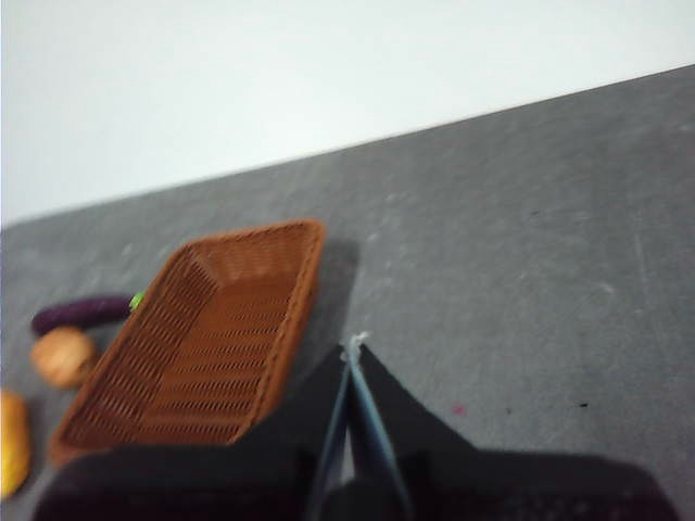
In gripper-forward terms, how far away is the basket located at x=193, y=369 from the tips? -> 30.3cm
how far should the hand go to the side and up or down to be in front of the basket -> Left by 16.2cm / down by 20.9cm
